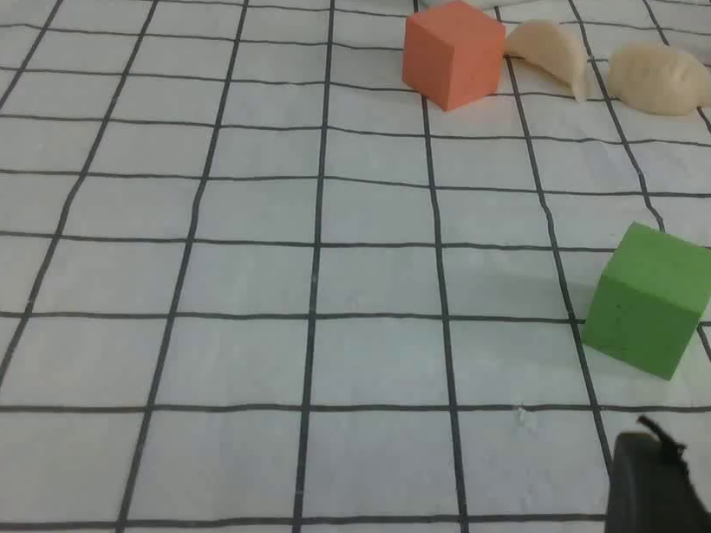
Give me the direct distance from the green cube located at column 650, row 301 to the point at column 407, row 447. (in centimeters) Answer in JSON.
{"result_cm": 9.3}
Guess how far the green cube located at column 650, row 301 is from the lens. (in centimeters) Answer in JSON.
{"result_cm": 25.0}
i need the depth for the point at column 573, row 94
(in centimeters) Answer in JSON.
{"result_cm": 40.8}
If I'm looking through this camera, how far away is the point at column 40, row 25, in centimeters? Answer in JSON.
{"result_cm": 43.8}
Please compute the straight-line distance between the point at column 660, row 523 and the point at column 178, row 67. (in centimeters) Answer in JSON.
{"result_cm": 37.4}
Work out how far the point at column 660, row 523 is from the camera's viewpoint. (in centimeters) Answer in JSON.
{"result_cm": 8.7}
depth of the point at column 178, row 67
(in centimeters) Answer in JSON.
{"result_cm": 41.4}
